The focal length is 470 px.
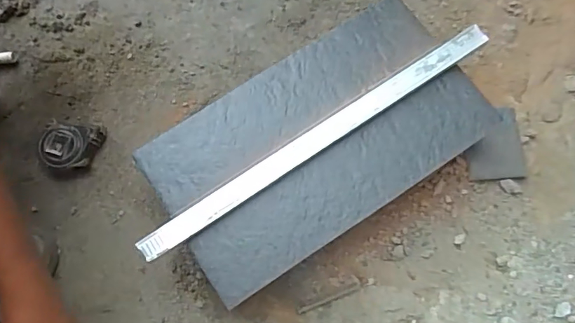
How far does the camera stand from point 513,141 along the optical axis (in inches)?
25.72

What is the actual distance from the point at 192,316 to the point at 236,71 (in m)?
0.349

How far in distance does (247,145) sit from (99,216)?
233 mm

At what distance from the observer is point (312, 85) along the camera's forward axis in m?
0.589

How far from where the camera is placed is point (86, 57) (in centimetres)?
68.6

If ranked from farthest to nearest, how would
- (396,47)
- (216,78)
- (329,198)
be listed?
(216,78)
(396,47)
(329,198)

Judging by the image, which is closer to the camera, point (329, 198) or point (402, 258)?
point (329, 198)

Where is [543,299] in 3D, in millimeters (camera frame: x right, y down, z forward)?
(307, 167, 590)

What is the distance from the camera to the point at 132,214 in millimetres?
620

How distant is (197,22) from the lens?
0.717m

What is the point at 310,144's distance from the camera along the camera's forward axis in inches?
21.89

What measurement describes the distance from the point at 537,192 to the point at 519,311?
0.157 meters

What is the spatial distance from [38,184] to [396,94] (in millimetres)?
494

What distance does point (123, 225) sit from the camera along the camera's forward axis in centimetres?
61.5

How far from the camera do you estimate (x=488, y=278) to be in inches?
23.83

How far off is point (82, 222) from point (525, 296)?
1.876ft

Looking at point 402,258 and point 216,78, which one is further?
point 216,78

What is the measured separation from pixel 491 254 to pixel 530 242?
0.050 m

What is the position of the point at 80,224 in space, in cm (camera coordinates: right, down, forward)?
(-28.1, 8.5, 61.6)

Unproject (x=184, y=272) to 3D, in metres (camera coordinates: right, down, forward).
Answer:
(-0.136, 0.146, 0.605)

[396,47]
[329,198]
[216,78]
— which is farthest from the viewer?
[216,78]

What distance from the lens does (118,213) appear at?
618 mm

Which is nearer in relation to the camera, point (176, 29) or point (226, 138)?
point (226, 138)
